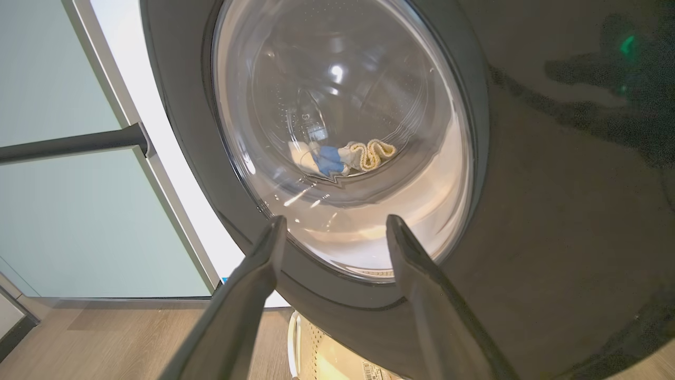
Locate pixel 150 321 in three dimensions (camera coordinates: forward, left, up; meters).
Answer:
(0.678, 0.503, -0.368)

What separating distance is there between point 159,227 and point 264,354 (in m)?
0.359

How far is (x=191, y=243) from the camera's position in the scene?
51.2cm

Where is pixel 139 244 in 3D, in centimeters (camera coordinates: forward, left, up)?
(51.4, 39.9, -12.0)

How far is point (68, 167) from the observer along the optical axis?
41.4cm

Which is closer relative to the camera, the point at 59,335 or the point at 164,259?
the point at 164,259

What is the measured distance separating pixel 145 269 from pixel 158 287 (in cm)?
6.4

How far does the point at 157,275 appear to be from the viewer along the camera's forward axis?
0.567 m

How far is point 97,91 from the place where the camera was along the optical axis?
13.60 inches

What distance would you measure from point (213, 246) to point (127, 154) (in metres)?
0.221

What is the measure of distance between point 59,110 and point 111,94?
0.096m

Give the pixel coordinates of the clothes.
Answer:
[351, 155]

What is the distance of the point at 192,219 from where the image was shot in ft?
1.556

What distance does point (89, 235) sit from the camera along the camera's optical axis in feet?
1.654

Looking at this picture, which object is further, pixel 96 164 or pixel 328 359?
pixel 328 359

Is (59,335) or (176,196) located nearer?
(176,196)

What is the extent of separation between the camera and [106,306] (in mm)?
735

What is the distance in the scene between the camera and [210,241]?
501 millimetres
